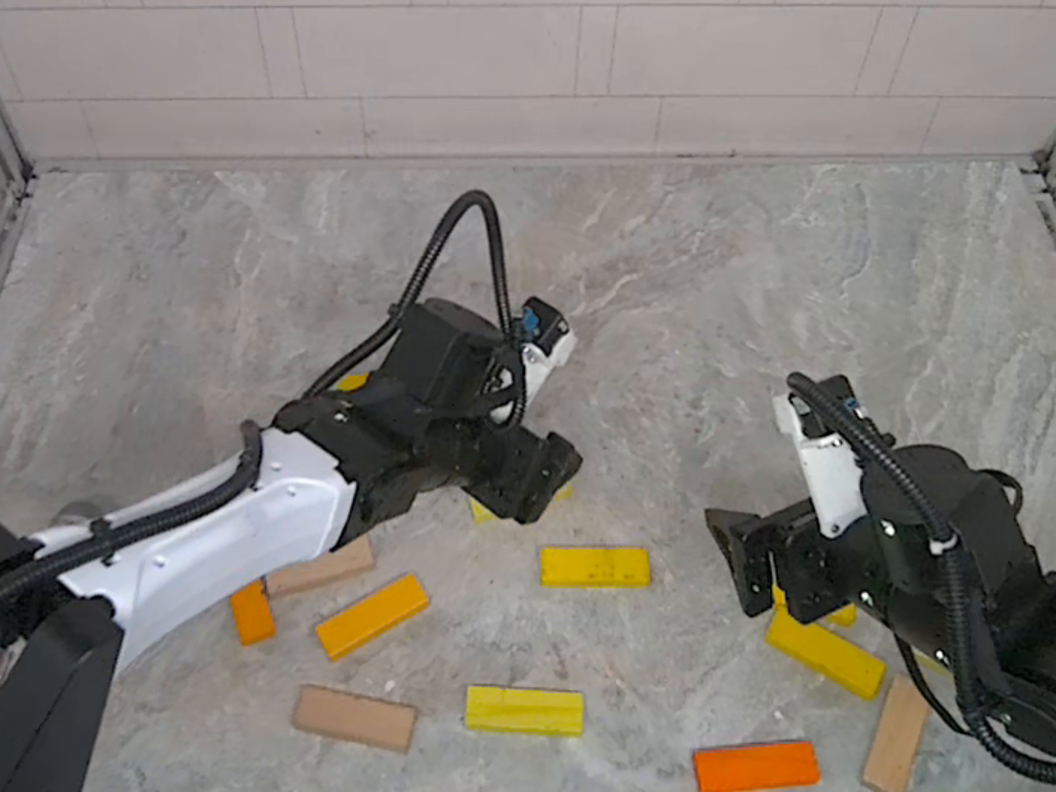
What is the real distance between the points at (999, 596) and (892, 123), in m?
0.769
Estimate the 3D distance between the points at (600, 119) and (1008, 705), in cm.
78.7
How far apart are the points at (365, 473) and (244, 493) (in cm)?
7.8
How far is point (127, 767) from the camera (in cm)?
82.4
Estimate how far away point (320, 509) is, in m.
0.596
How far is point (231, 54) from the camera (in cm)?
115.5
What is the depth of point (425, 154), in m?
1.249
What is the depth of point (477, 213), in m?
0.733
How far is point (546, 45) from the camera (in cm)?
114.8
